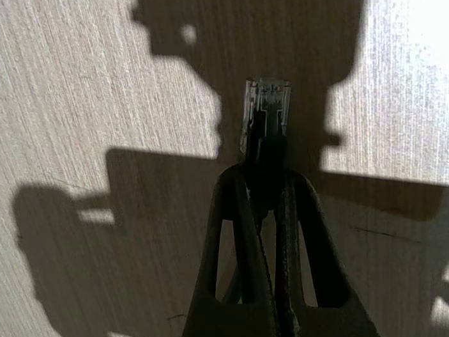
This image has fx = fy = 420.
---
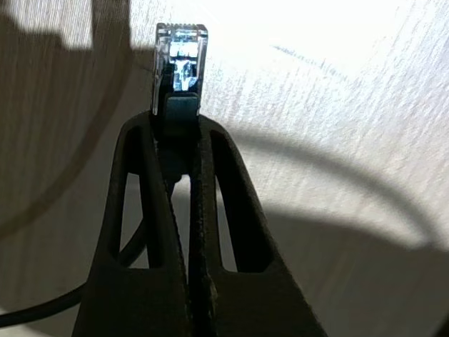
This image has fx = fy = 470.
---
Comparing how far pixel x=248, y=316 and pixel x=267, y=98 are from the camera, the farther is pixel x=267, y=98.
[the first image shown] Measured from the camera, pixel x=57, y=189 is 16.3cm away.
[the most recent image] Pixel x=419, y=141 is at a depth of 19.1cm.
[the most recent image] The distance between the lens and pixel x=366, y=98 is 17.8cm.
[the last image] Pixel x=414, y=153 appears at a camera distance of 19.3cm.
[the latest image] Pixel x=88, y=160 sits 17.9cm from the camera.
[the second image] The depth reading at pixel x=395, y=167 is 19.4cm.
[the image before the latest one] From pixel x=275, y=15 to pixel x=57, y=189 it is 10.5cm.
